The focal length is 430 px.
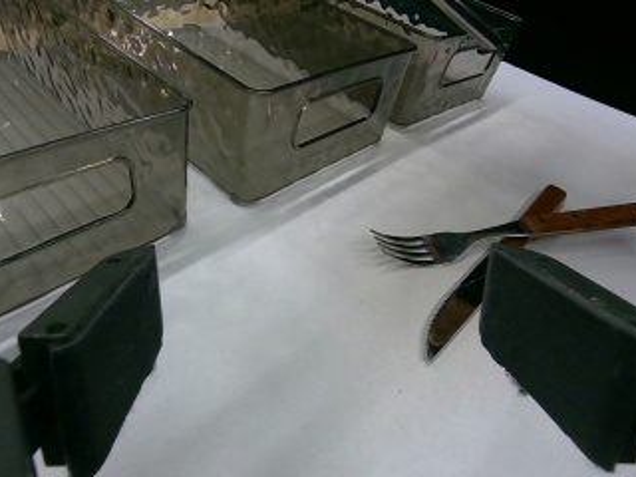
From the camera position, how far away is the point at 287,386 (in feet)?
0.61

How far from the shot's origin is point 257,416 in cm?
17.3

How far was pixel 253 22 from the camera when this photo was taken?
398mm

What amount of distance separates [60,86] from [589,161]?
1.441 feet

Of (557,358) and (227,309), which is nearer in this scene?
(557,358)

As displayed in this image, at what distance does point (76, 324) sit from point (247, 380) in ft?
0.43

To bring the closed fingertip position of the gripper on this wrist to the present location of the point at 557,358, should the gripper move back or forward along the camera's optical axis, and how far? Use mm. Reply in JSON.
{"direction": "back", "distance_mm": 34}

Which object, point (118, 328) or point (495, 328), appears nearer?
point (118, 328)

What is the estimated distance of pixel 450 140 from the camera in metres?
0.38

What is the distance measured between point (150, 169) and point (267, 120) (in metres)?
0.07

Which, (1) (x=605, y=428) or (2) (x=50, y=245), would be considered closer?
(1) (x=605, y=428)

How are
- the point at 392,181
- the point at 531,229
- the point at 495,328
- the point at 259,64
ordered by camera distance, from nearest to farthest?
the point at 495,328
the point at 531,229
the point at 392,181
the point at 259,64

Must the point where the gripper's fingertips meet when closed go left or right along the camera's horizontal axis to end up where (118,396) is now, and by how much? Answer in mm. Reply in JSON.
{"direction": "left", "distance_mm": 37}

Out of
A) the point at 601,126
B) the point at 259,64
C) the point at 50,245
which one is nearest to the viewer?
the point at 50,245

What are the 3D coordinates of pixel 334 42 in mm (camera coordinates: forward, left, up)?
(345, -13, 157)

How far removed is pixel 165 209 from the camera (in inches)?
8.55

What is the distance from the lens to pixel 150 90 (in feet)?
0.68

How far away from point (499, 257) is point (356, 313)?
0.452 ft

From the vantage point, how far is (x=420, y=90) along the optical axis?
349 mm

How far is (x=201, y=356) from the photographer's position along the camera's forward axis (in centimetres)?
18.6

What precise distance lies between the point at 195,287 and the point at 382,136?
215mm

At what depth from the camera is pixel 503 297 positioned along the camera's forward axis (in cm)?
9.0

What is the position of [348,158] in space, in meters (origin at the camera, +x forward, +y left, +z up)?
(0.325, -0.022, 0.060)

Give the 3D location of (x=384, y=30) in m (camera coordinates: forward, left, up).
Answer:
(0.312, -0.047, 0.149)

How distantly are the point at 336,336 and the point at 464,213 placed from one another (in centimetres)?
14.7

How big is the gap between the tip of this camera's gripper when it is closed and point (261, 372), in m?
0.10

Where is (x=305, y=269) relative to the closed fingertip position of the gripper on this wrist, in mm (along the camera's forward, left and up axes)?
(124, 10, -10)
